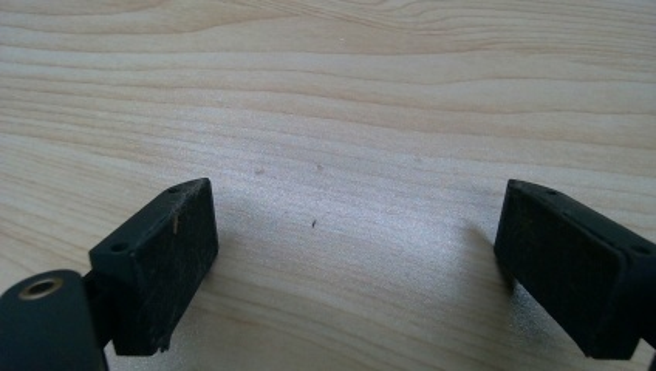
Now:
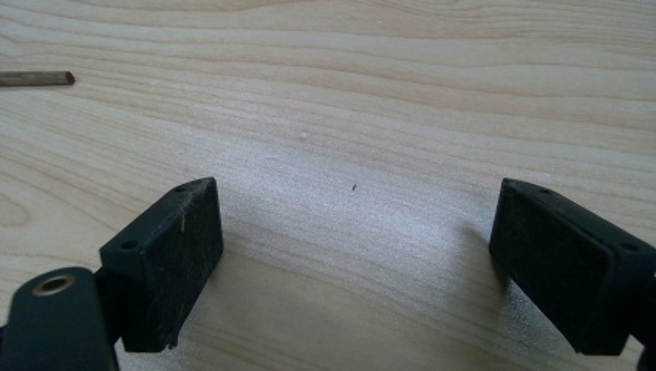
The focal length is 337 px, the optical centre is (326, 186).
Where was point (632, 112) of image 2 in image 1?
[601, 126]
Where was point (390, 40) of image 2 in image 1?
[352, 59]
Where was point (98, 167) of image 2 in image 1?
[38, 213]
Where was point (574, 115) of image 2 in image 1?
[544, 132]
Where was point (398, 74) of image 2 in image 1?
[360, 96]
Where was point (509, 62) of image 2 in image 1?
[476, 77]
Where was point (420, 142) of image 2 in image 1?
[383, 170]
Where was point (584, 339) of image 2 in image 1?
on the gripper
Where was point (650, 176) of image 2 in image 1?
[621, 196]
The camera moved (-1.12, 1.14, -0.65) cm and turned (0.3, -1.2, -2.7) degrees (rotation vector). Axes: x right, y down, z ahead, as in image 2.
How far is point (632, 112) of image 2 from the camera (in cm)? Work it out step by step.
Same point in image 1: (601, 126)
Lens distortion: small
Corrected for the turn = (601, 126) rotated by (-0.3, 1.2, 2.7) degrees = (615, 140)
Parallax in y = 140 - 112 = 28 px
Pixels from centre = 140 - 186 = -46 px
Depth = (focal length * move down - pixels from centre * move ahead) / parallax = (337 * 1.14 - (-46) * (-0.65)) / 28 = (384.18 - 29.9) / 28 = 354.28 / 28 = 12.7 cm
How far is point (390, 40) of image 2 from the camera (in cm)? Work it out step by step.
Same point in image 1: (352, 59)
Lens distortion: small
Corrected for the turn = (352, 59) rotated by (-0.3, 1.2, 2.7) degrees = (365, 62)
Parallax in x = 365 - 390 = -25 px
Pixels from centre = 365 - 326 = 39 px
Depth = (focal length * move right - pixels from centre * move ahead) / parallax = (337 * (-1.12) - 39 * (-0.65)) / (-25) = (-377.44 - (-25.35)) / (-25) = -352.09 / (-25) = 14.1 cm
